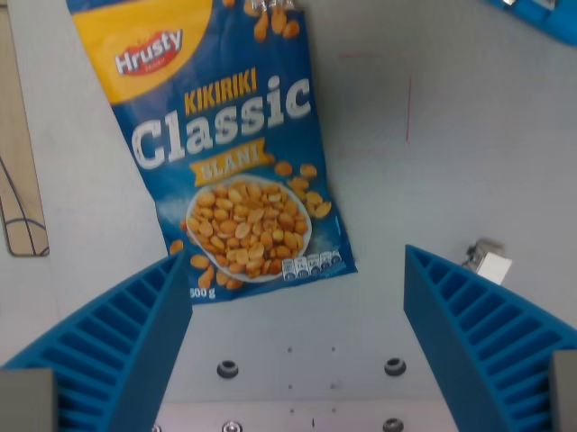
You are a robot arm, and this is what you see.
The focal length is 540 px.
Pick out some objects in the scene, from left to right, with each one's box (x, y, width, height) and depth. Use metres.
1. wooden board: [0, 0, 49, 256], 0.406 m
2. blue peanut snack bag: [68, 0, 288, 303], 0.341 m
3. small white metal connector: [463, 238, 49, 46], 0.397 m

